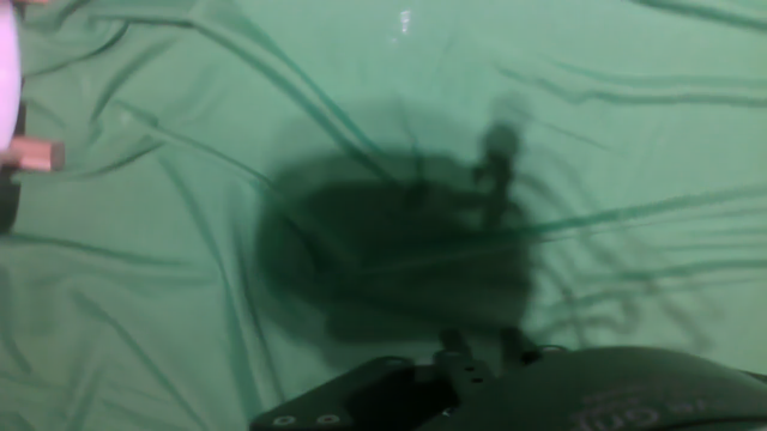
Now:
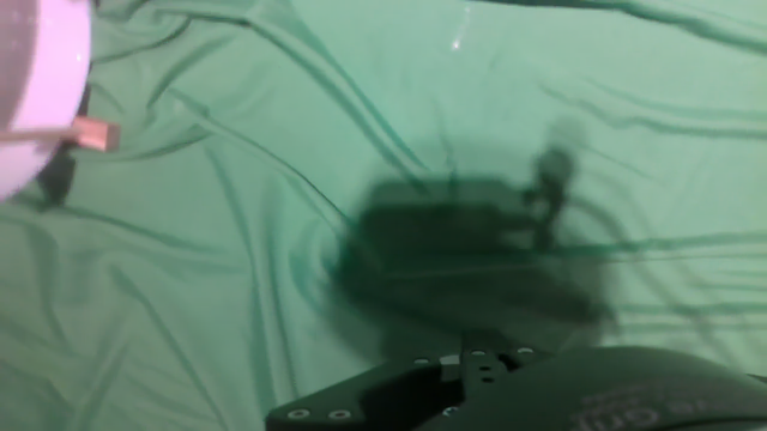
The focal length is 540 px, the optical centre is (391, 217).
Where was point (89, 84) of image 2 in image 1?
[23, 101]
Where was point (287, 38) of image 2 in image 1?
[233, 37]
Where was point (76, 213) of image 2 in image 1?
[27, 240]
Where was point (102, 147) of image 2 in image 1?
[47, 168]
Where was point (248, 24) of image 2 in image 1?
[191, 25]
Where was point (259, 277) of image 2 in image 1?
[230, 285]
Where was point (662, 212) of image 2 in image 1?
[622, 180]
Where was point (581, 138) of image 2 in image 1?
[540, 115]
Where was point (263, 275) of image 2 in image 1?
[234, 283]
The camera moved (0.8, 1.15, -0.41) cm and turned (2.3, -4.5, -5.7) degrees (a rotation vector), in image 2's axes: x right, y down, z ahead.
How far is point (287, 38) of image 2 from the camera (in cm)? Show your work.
Match in image 1: (233, 37)
Lens distortion: small
Without the rotation = (233, 37) rotated by (-2.3, 4.5, 5.7) degrees = (297, 52)
Parallax in y = 52 − 38 = 14 px
Pixels from centre = 52 − 217 = -165 px
Depth = (focal length × move down − pixels from centre × move ahead) / parallax = (540 × 1.15 − (-165) × (-0.41)) / 14 = (621 − 67.65) / 14 = 553.35 / 14 = 39.5 cm
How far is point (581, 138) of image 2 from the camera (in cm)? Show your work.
Match in image 1: (540, 115)
Lens distortion: small
Without the rotation = (540, 115) rotated by (-2.3, 4.5, 5.7) degrees = (594, 153)
Parallax in y = 153 − 138 = 15 px
Pixels from centre = 153 − 217 = -64 px
Depth = (focal length × move down − pixels from centre × move ahead) / parallax = (540 × 1.15 − (-64) × (-0.41)) / 15 = (621 − 26.24) / 15 = 594.76 / 15 = 39.7 cm
